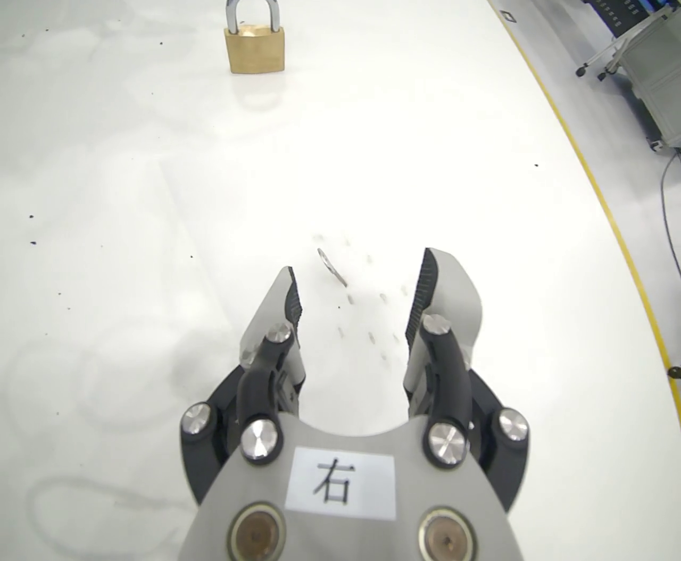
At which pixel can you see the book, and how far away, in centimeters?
I can't answer that: there isn't a book in the photo.
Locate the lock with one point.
[255, 49]
